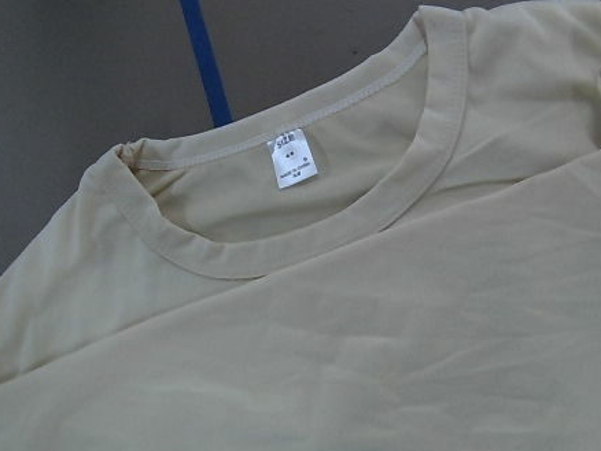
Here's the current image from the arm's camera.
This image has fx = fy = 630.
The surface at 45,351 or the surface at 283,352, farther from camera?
surface at 45,351

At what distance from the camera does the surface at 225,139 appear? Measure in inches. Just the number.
12.6

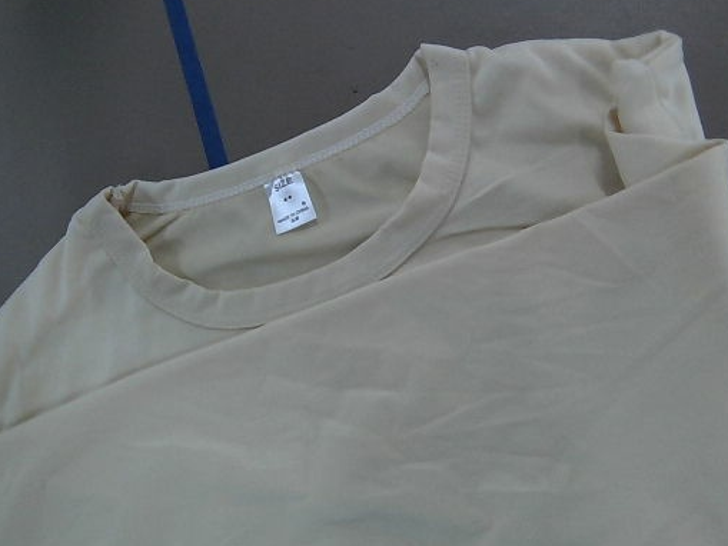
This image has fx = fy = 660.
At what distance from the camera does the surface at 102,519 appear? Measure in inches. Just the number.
12.2

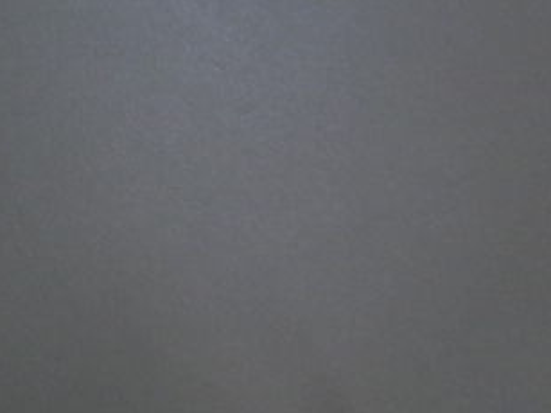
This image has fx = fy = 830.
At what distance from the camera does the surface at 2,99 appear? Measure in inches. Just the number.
10.8

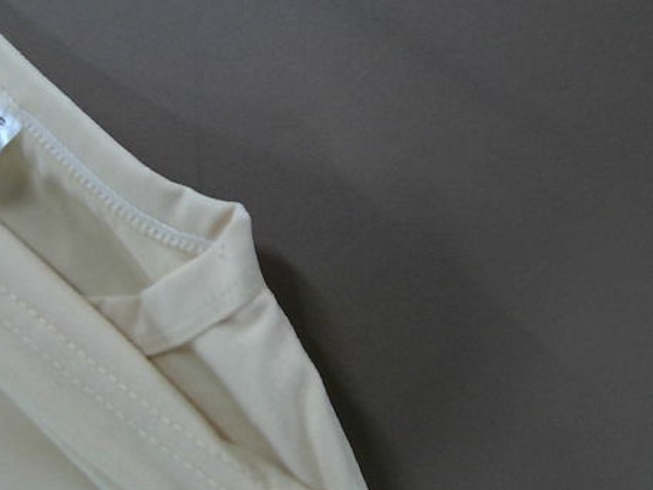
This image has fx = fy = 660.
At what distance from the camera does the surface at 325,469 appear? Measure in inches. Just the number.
6.6

